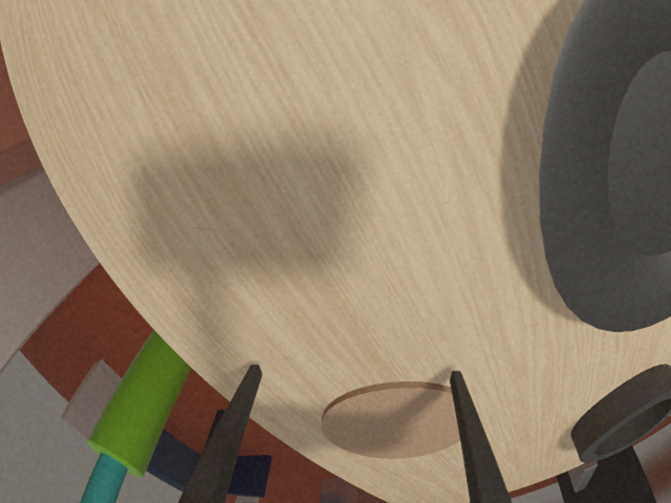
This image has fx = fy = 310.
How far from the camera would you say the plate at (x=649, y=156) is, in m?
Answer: 0.06 m.
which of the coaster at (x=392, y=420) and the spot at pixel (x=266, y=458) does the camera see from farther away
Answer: The spot at pixel (x=266, y=458).
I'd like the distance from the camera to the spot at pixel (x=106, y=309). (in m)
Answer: 1.40 m.
